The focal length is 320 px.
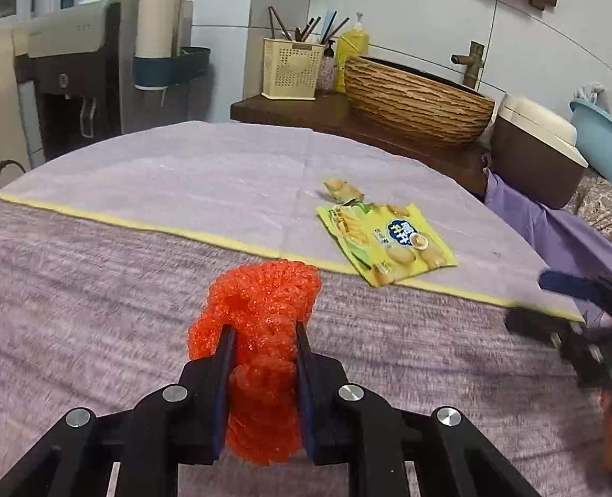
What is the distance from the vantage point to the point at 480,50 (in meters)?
0.700

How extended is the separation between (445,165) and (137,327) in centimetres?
59.5

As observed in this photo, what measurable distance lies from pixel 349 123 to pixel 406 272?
0.470 metres

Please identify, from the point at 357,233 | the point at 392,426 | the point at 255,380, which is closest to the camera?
the point at 392,426

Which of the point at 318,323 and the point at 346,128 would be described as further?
the point at 346,128

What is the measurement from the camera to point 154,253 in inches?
9.74

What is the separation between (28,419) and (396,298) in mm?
287

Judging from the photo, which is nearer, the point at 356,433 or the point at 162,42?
the point at 356,433

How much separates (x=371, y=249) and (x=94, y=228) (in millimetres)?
263

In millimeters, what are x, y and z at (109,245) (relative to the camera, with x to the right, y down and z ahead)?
(-169, -3, 243)

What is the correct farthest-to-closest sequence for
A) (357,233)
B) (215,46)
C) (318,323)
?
(215,46) > (357,233) > (318,323)

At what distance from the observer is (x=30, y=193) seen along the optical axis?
0.895 ft

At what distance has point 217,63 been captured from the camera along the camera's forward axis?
67.0 cm

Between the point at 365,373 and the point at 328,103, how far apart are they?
0.734m

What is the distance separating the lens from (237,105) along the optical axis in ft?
2.161

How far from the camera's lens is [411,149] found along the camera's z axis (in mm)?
595

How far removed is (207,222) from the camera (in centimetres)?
29.1

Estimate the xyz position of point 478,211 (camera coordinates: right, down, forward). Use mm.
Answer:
(263, -56, 436)

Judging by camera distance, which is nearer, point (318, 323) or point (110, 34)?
point (318, 323)

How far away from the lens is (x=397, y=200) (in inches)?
15.74

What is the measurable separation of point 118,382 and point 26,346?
0.257ft

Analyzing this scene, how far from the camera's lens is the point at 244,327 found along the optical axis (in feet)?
0.376

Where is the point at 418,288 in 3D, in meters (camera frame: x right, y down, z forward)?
(0.102, 0.036, 0.279)
